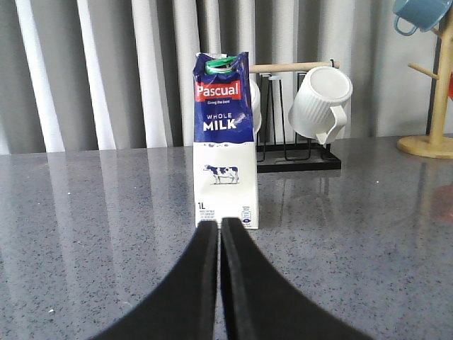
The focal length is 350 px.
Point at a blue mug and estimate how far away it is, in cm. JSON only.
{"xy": [423, 13], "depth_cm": 59.3}
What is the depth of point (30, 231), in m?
0.425
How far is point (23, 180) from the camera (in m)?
0.600
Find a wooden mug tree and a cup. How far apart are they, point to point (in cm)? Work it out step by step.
Wooden mug tree: at (434, 145), depth ≈ 66.8 cm
Cup: at (316, 115), depth ≈ 54.4 cm
Gap across the image ≈ 26.0 cm
Depth gap = 66.8 - 54.4 = 12.4 cm
Straight-line distance = sqrt(gap across the image^2 + depth gap^2) = sqrt(26.0^2 + 12.4^2) = 28.8 cm
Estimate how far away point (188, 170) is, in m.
0.613
